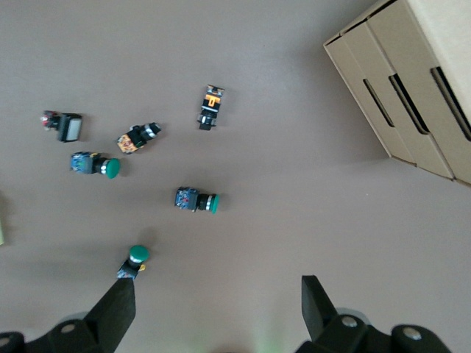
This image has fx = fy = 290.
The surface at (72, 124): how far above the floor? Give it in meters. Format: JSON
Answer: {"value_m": 0.026}
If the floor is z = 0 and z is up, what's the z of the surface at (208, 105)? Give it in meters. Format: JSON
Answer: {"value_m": 0.034}
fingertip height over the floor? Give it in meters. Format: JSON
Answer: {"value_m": 0.383}
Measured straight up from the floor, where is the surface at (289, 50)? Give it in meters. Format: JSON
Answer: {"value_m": 0.000}
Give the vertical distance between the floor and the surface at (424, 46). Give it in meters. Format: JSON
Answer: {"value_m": 0.240}
